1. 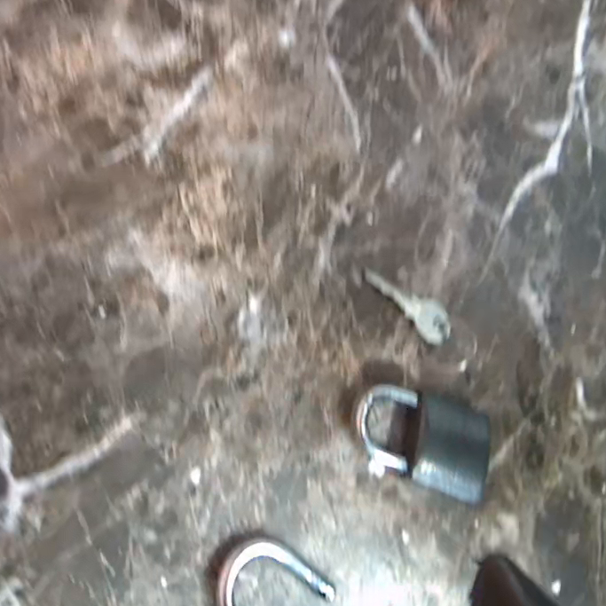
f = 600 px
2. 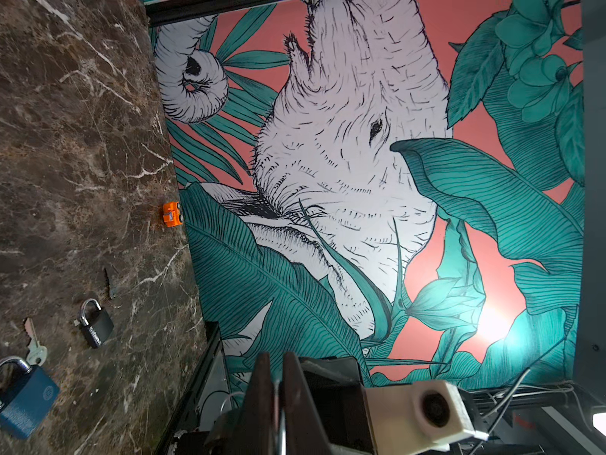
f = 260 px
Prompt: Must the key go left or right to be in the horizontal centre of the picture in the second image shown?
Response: right

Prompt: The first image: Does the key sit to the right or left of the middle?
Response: right

